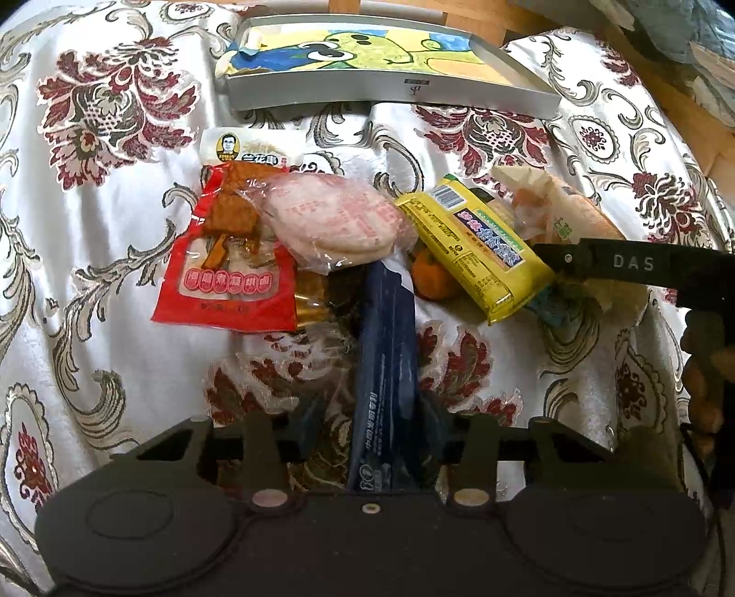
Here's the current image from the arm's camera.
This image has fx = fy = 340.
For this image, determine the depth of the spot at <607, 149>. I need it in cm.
Approximately 30.8 centimetres

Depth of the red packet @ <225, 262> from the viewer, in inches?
Approximately 7.6 inches

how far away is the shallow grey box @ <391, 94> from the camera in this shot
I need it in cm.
Approximately 27.1 centimetres

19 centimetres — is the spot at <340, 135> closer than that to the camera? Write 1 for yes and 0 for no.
0

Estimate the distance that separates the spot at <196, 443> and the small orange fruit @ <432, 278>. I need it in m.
Approximately 0.155 metres

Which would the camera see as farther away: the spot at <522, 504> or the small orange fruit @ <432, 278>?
The small orange fruit @ <432, 278>

